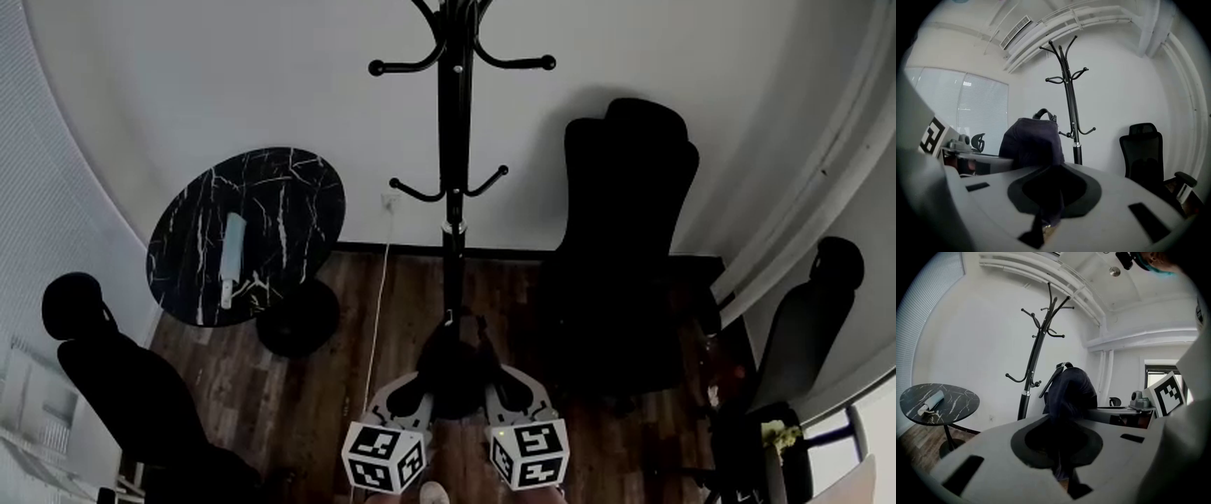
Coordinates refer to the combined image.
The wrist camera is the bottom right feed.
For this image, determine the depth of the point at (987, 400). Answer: Estimated at 75.8 cm.
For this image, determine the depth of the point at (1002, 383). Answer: Estimated at 84.7 cm.
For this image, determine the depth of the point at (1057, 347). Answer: Estimated at 120.0 cm.
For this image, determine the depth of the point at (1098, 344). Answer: Estimated at 136.6 cm.
